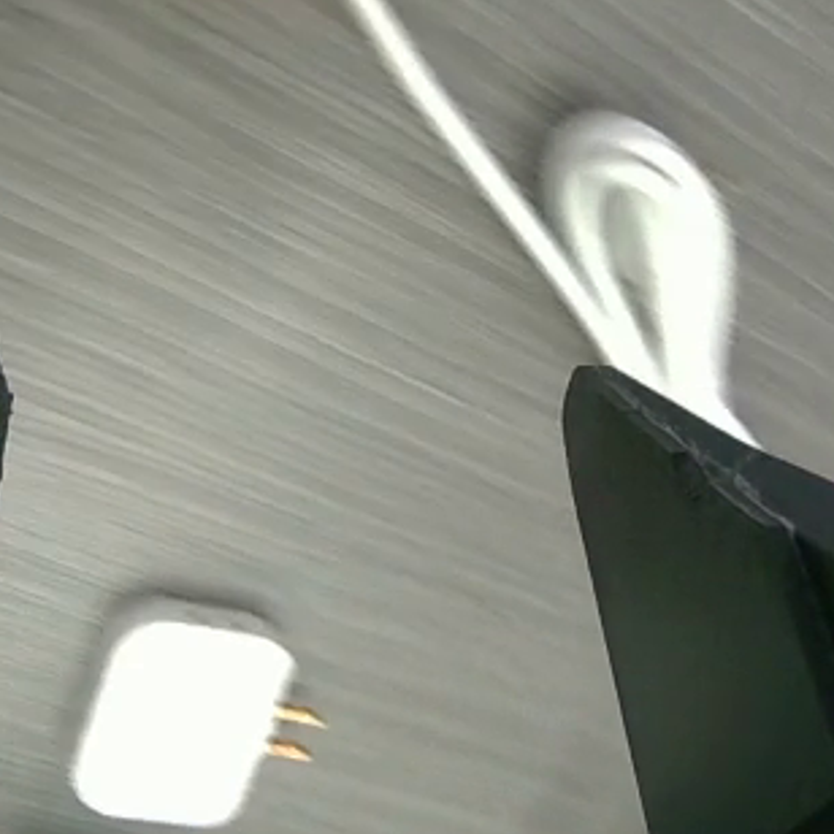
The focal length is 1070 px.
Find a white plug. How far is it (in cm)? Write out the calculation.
Pixel: (188, 710)
Edge pixels: (171, 825), (237, 613)
Size in the image = √((237 - 171)² + (825 - 613)²) = 222 px
Actual size ≈ 6.8 cm
Depth = focal length × actual size / size in the image = 1070 × 6.8 / 222 = 32.8 cm
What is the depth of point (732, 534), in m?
0.097
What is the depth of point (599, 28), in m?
0.336
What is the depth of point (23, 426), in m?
0.303
